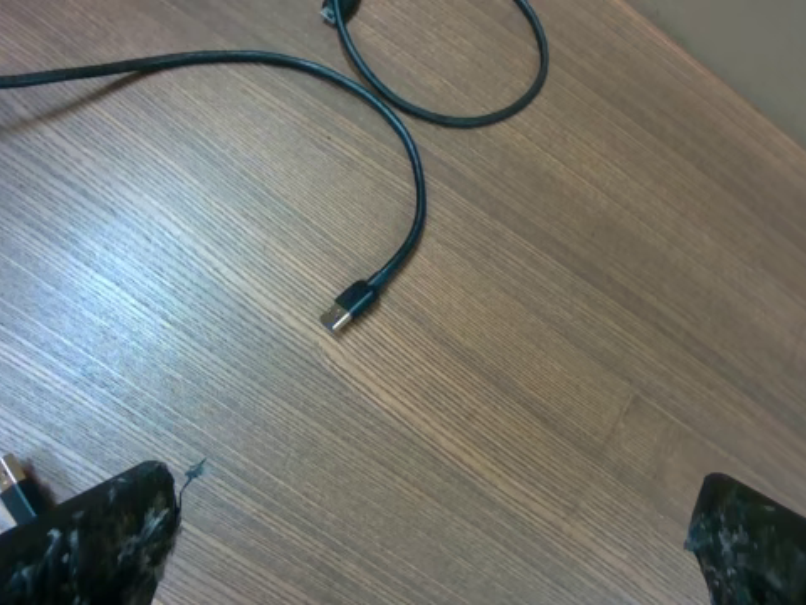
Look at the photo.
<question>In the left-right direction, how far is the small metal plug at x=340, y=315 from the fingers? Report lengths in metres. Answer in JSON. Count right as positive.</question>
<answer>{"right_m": -0.053}</answer>
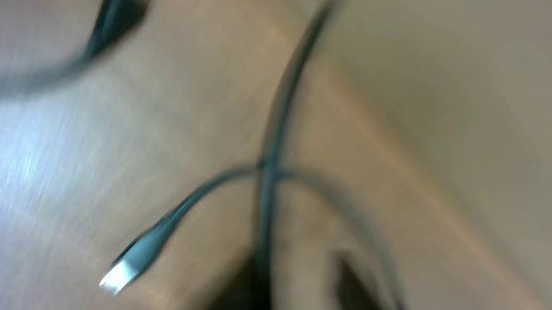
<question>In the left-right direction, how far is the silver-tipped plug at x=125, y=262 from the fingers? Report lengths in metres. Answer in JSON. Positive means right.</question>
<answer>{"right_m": -0.091}</answer>
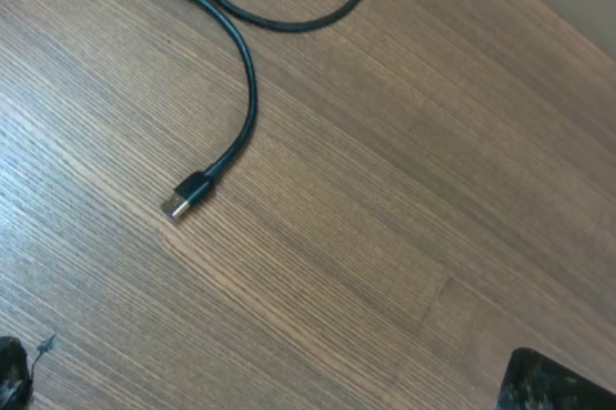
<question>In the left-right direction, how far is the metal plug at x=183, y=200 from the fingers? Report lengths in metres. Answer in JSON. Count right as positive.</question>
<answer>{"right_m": -0.051}</answer>
